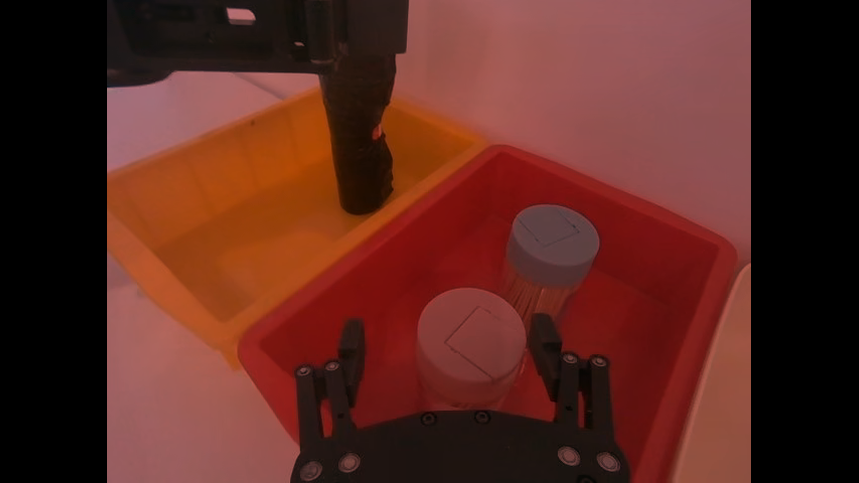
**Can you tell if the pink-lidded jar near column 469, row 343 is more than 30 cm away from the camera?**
no

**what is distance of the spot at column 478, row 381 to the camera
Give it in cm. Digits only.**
16.5

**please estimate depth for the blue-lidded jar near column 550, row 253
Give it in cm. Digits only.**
21.7

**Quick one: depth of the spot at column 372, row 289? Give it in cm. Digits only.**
24.8

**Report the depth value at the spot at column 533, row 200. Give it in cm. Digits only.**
31.6

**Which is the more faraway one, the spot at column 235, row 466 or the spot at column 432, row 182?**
spot at column 432, row 182

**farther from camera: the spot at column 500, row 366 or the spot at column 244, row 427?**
spot at column 244, row 427

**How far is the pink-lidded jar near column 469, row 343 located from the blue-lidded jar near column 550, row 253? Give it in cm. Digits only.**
7.4

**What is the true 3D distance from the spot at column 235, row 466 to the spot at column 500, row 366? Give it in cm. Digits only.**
16.0

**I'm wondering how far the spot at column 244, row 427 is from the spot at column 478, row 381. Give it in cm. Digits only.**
15.2

